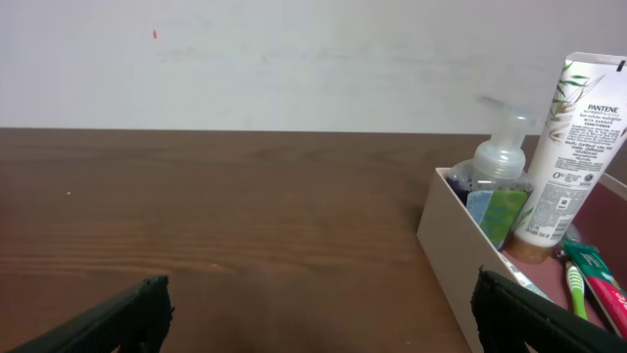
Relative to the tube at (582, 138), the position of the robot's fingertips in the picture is lower.
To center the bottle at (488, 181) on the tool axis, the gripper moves 15.7 cm to the right and 5.9 cm down.
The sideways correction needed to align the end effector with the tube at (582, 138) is 23.3 cm to the right.
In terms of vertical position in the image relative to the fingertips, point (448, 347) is further down.
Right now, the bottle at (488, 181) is 25.1 cm from the gripper tips.
